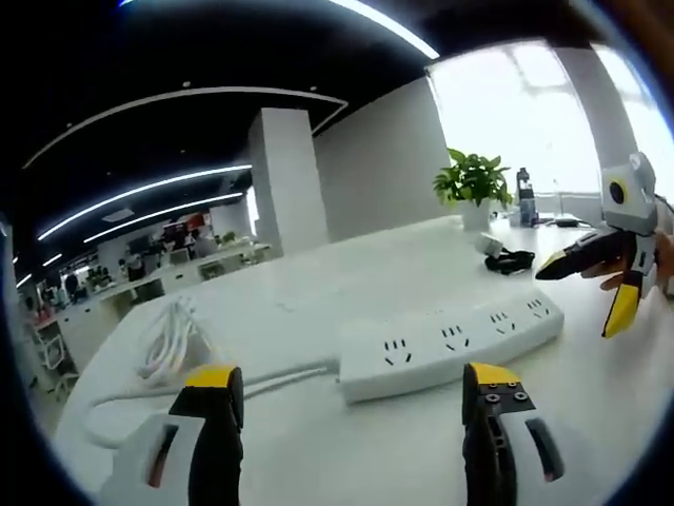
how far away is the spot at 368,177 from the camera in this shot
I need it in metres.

I'd estimate 3.079 m.

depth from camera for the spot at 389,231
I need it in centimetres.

I'd estimate 120.3 cm.

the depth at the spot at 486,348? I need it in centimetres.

That's 12.9 cm.

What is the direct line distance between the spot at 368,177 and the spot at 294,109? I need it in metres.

Straight line: 1.505 m.

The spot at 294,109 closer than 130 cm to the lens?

no

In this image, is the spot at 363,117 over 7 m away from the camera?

no

